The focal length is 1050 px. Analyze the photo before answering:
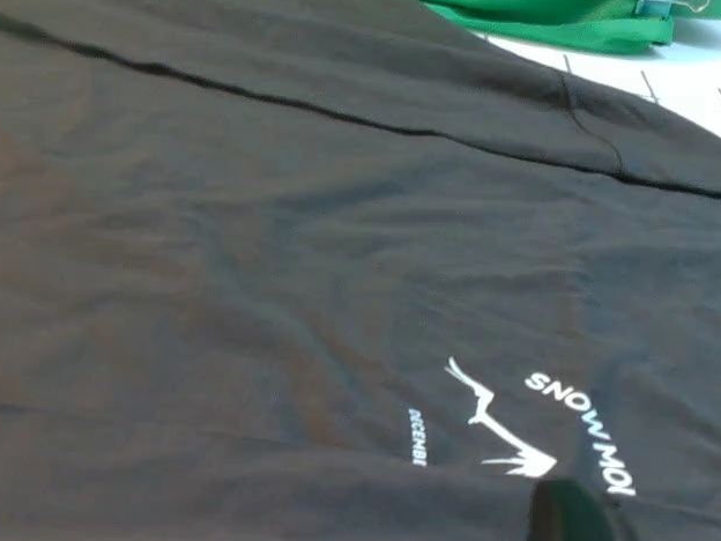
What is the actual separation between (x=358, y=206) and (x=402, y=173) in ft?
0.127

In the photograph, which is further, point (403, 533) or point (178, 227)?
point (178, 227)

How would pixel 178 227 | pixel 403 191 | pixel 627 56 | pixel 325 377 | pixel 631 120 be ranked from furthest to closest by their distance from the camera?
pixel 627 56
pixel 631 120
pixel 403 191
pixel 178 227
pixel 325 377

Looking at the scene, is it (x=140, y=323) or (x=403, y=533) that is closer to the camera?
(x=403, y=533)

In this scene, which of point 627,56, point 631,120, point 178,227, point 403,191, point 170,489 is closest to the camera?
point 170,489

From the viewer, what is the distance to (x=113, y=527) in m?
0.278

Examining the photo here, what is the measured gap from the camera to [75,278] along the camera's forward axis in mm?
361

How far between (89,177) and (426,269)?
139 mm

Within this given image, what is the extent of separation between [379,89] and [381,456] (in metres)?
0.259

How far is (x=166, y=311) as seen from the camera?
35.7 cm

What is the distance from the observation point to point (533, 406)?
35.6 centimetres

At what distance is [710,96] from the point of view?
616 millimetres

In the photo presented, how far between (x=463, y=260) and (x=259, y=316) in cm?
9.7

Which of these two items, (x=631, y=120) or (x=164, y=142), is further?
(x=631, y=120)

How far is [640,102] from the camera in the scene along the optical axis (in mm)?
577

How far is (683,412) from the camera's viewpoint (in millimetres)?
372

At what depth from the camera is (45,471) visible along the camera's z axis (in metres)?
0.290

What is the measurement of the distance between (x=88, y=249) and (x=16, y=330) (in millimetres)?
51

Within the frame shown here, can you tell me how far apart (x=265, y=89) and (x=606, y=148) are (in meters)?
0.173

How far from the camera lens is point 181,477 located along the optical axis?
29.8 cm

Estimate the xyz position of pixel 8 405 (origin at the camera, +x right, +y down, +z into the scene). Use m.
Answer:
(-0.104, 0.040, 0.306)

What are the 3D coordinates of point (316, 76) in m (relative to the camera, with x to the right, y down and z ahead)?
(-0.022, -0.098, 0.528)

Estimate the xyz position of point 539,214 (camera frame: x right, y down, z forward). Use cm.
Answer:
(7.8, -2.5, 46.4)
